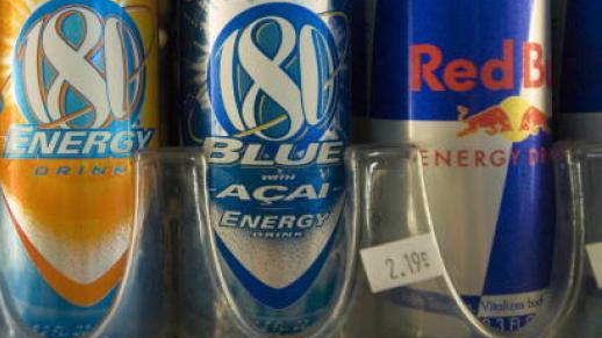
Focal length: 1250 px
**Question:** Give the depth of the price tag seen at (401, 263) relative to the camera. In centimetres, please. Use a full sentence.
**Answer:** The price tag seen at (401, 263) appears at a camera distance of 34.2 cm.

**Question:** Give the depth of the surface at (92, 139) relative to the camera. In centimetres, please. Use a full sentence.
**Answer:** The surface at (92, 139) appears at a camera distance of 35.5 cm.

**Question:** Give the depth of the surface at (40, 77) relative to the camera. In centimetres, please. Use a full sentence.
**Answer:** The surface at (40, 77) appears at a camera distance of 35.4 cm.

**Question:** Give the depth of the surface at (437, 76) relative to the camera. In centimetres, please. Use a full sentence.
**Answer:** The surface at (437, 76) appears at a camera distance of 36.0 cm.

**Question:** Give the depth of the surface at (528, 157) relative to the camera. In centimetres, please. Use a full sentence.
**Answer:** The surface at (528, 157) appears at a camera distance of 36.2 cm.

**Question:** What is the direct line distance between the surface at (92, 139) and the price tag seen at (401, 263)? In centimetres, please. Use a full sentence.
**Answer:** From the surface at (92, 139) to the price tag seen at (401, 263) it is 9.2 cm.

